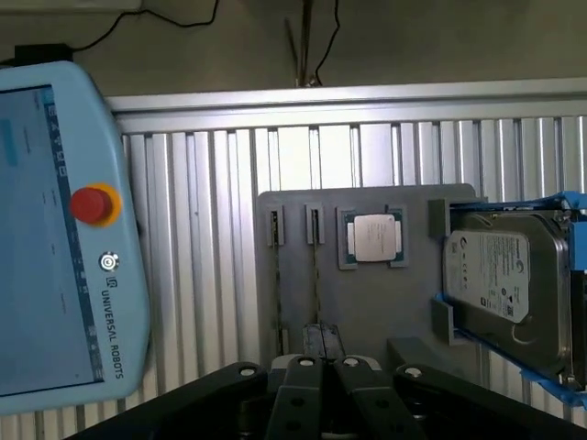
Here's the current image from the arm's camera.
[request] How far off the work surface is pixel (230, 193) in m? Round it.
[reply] 0.00 m
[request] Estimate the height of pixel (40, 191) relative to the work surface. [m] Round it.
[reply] 0.04 m
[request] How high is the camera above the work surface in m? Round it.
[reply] 0.35 m
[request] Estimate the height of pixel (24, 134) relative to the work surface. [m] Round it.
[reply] 0.04 m
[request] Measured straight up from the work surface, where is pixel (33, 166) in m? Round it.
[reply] 0.04 m
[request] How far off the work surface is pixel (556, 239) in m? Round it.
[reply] 0.15 m
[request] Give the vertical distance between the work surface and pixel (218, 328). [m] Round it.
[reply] 0.00 m
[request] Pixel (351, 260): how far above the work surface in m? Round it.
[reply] 0.02 m
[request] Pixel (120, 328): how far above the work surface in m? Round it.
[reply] 0.04 m
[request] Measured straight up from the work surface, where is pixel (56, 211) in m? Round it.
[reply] 0.04 m
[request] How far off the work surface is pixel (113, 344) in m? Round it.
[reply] 0.04 m
